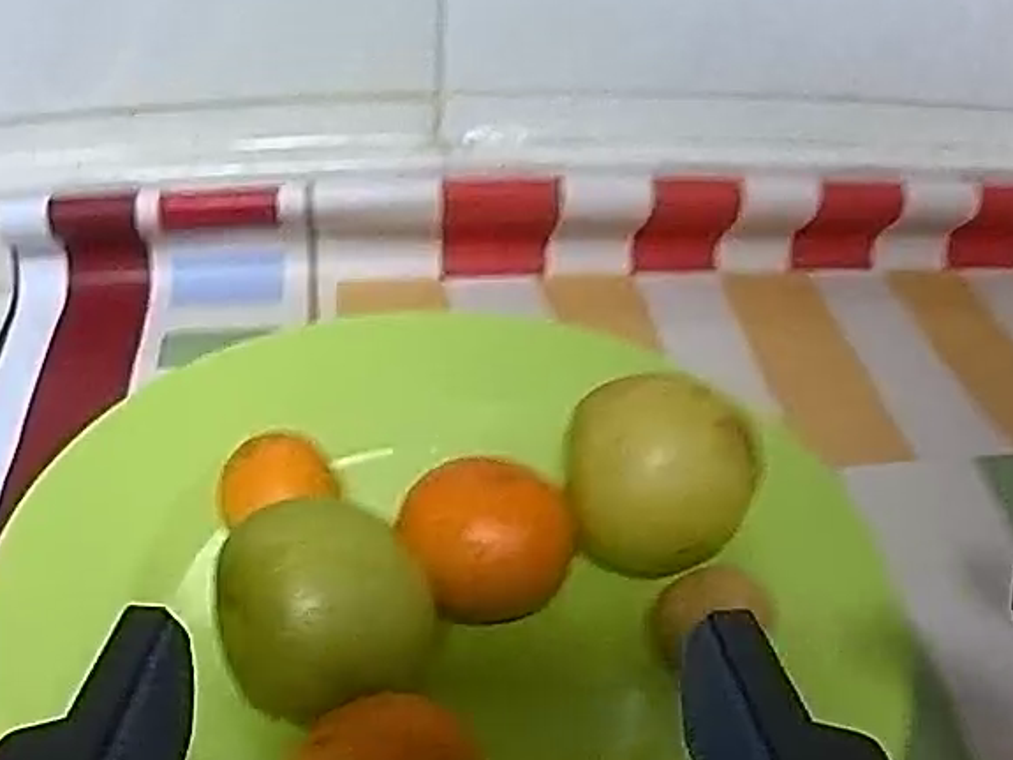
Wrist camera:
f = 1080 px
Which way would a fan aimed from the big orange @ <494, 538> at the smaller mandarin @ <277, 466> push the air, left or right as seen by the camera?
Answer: left
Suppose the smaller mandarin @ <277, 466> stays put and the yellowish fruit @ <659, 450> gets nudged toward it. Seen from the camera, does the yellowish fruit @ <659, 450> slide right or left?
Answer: left
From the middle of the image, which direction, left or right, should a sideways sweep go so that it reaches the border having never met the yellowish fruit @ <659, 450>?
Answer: left
